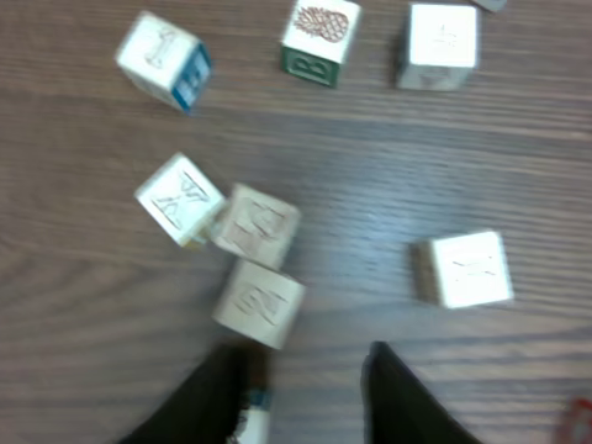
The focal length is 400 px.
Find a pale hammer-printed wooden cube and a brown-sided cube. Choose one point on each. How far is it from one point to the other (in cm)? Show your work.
Pale hammer-printed wooden cube: pixel (162, 54), depth ~ 18.8 cm
Brown-sided cube: pixel (258, 307), depth ~ 17.6 cm
Gap in the image plane ~ 12.5 cm
Depth gap = 18.8 - 17.6 = 1.2 cm
Distance = sqrt(gap in the image plane**2 + depth gap**2) = sqrt(12.5**2 + 1.2**2) = 12.6 cm
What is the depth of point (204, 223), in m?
0.18
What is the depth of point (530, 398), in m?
0.20
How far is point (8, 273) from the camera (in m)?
0.21
